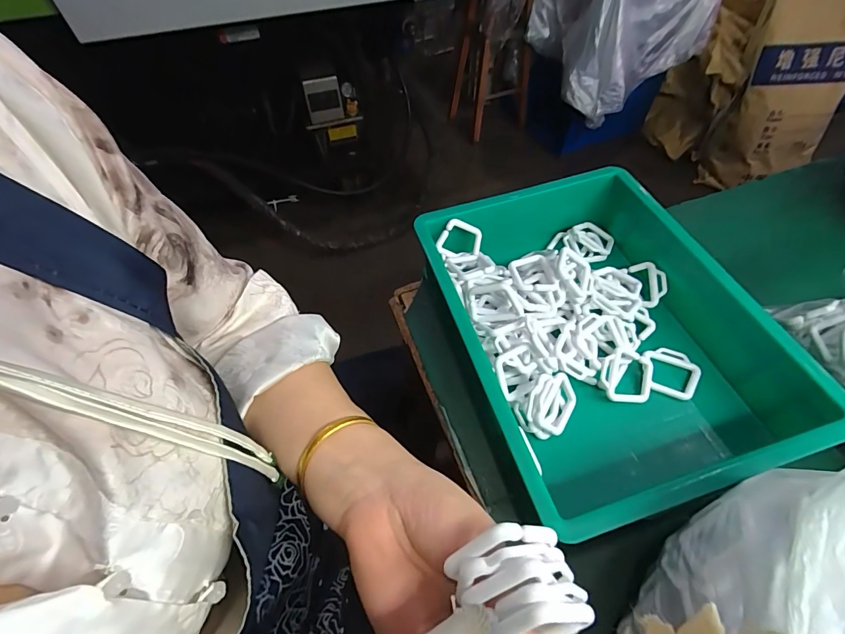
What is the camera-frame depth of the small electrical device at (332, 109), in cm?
138.3
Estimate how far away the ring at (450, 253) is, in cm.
45.4
